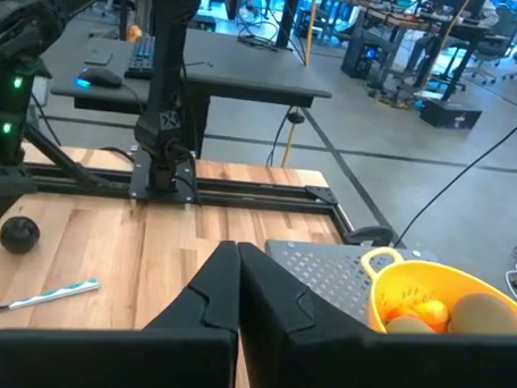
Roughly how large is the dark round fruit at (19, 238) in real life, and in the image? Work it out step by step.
Physical size ≈ 5.6 cm
Edges: (19, 217), (19, 253)
Size in the image = 253 − 217 = 36 px
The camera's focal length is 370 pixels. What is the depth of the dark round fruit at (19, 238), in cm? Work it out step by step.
Depth = focal length × physical size / size in the image = 370 × 5.6 / 36 = 57.6 cm
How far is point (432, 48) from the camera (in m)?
4.07
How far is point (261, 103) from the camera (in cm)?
375.6
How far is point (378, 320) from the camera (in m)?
0.29
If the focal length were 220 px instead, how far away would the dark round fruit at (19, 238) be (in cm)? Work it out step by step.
Depth = focal length × physical size / size in the image = 220 × 5.6 / 36 = 34.2 cm
